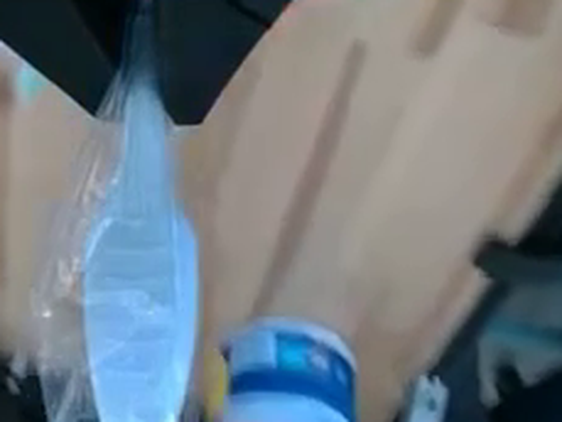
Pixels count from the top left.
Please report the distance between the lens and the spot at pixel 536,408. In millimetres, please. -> 1283 millimeters
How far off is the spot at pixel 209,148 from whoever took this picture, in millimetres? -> 481 millimeters
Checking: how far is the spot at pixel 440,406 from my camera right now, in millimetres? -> 632 millimeters
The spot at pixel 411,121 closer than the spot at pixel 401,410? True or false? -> true
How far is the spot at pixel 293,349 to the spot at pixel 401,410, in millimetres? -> 143 millimeters
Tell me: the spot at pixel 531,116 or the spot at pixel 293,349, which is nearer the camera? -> the spot at pixel 531,116
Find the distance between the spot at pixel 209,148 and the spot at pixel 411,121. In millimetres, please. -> 119 millimeters
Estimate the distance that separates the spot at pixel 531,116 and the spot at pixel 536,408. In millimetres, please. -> 947 millimeters
